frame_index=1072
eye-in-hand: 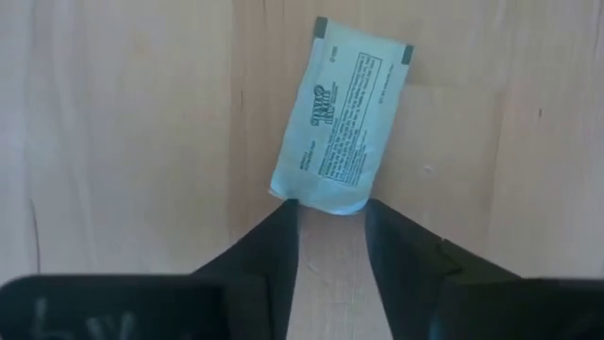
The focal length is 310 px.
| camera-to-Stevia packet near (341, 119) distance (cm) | 10 |
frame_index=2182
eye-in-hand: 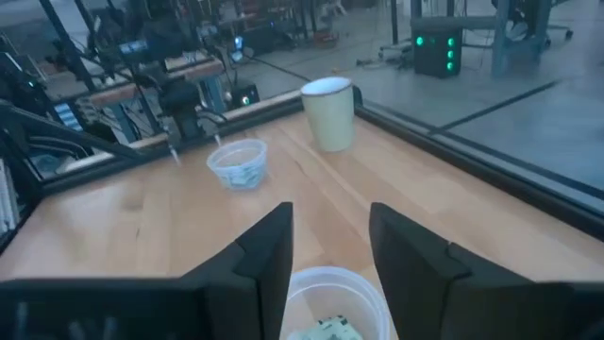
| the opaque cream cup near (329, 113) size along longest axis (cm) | 14 |
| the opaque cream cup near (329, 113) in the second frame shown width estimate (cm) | 8 |
